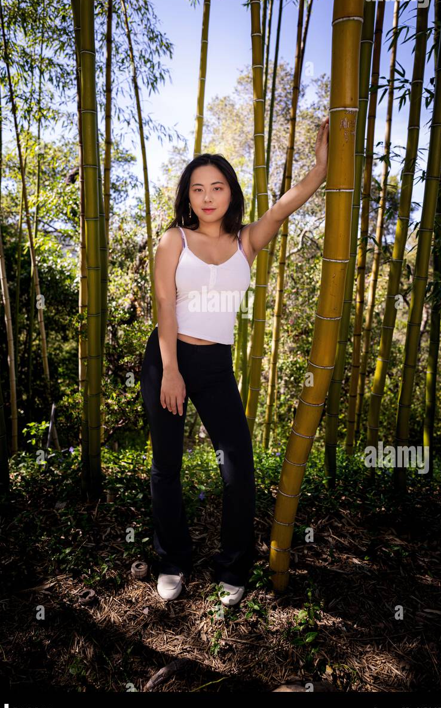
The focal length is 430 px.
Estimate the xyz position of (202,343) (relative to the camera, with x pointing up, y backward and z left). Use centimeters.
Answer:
(4, -146, 6)

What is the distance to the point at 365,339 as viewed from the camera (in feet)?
10.3

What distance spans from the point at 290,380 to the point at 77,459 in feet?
12.7

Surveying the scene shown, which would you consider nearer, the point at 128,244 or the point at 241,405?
the point at 241,405

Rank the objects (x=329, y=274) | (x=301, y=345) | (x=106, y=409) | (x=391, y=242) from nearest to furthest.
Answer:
1. (x=329, y=274)
2. (x=106, y=409)
3. (x=301, y=345)
4. (x=391, y=242)

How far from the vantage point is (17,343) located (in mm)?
4704

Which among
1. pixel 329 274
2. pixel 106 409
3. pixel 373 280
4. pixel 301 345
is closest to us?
pixel 329 274

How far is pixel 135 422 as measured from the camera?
16.5 ft

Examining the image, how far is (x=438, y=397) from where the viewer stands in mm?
5405

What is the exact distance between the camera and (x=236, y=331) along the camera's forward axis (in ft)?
15.5

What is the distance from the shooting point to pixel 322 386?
1252 millimetres

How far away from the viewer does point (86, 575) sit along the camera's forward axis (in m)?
1.66

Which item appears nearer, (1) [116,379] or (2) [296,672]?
(2) [296,672]

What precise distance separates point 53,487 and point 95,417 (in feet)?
1.64

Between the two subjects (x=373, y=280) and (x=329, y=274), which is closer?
(x=329, y=274)

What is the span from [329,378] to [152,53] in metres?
3.87

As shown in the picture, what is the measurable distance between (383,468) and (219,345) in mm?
1409

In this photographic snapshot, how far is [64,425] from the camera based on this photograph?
20.3 ft

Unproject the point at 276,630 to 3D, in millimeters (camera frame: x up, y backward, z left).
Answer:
(-879, -1430, -181)

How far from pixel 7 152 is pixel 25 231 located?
1.21 metres

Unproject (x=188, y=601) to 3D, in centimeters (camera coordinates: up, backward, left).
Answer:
(-87, -157, 11)

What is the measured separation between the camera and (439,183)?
1841mm

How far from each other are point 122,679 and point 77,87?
247 cm
